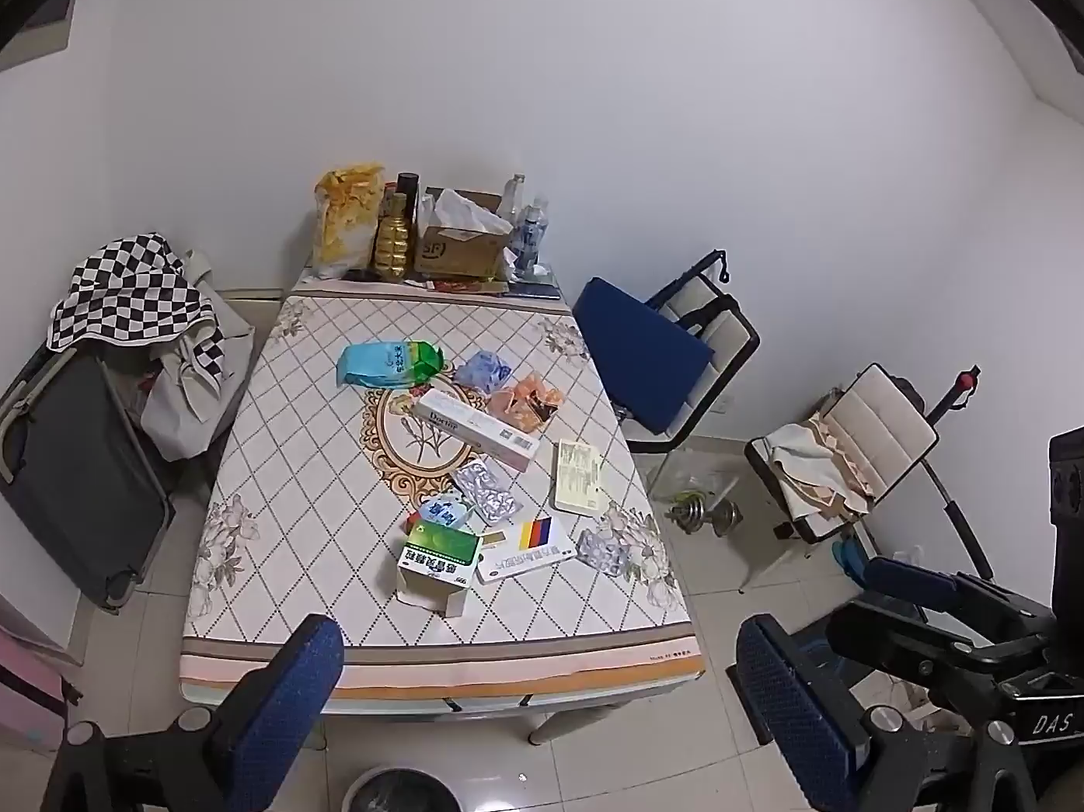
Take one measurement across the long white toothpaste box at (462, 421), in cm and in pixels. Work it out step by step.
Physical span: about 22.3 cm
Opposite edges: (417, 399), (533, 457)
Span in the image = sqrt((533 - 417)^2 + (457 - 399)^2) = 130 px
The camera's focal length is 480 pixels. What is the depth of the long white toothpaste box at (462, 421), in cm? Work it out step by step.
Depth = focal length * physical span / span in the image = 480 * 22.3 / 130 = 82.3 cm
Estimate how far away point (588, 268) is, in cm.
137.5
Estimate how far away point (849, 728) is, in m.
0.064
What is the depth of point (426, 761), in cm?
106.5
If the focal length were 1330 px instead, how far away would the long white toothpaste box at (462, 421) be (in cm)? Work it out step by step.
Depth = focal length * physical span / span in the image = 1330 * 22.3 / 130 = 228.1 cm
